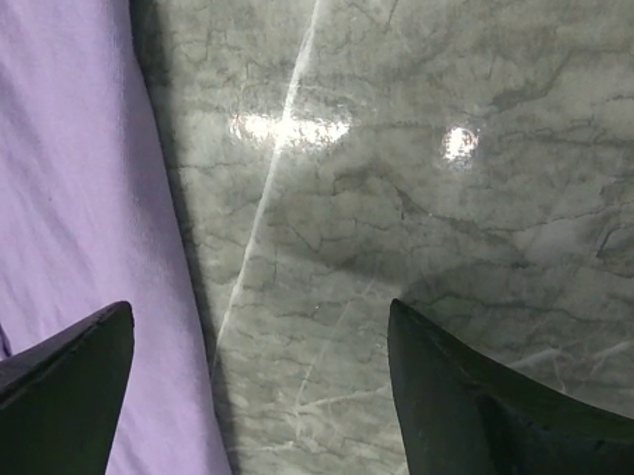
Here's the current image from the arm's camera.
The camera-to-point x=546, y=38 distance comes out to 10.6 centimetres.
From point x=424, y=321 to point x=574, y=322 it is 3.4 centimetres.
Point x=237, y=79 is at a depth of 14.3 centimetres.
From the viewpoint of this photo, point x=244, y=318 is 18.4 centimetres away.
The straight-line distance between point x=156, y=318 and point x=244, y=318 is 3.1 centimetres.
